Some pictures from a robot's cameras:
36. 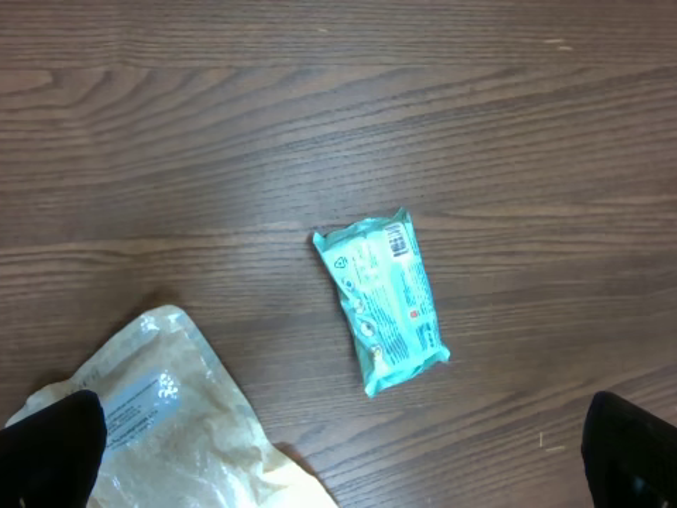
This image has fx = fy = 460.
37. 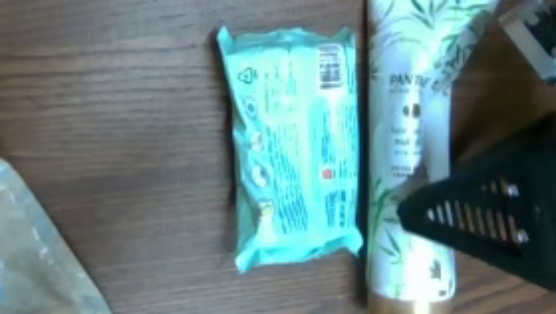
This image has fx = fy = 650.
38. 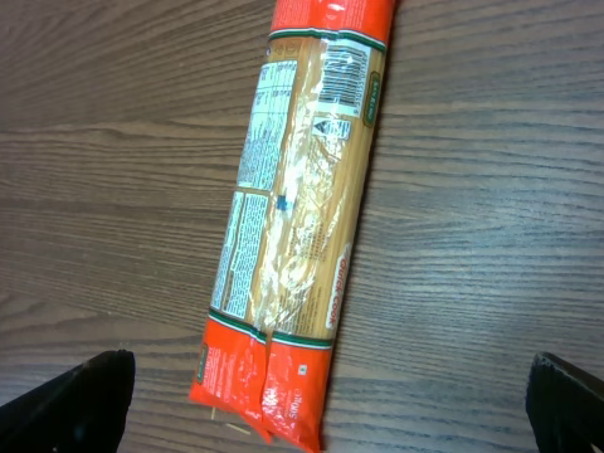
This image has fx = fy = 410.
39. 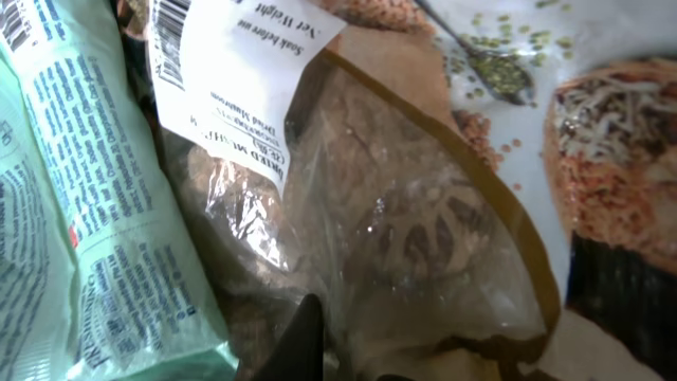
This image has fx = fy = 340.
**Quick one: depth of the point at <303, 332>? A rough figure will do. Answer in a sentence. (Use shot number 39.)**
The point at <303, 332> appears at a camera distance of 71 mm.

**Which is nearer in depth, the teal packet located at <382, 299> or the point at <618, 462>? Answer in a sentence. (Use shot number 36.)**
Comparing how far the teal packet located at <382, 299> and the point at <618, 462> are from the camera, the nearer is the point at <618, 462>.

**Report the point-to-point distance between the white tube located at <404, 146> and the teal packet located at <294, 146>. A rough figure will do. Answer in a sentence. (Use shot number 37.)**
The distance of the white tube located at <404, 146> from the teal packet located at <294, 146> is about 58 mm.

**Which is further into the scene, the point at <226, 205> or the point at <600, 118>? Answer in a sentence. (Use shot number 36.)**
Between the point at <226, 205> and the point at <600, 118>, the more distant from the lens is the point at <600, 118>.

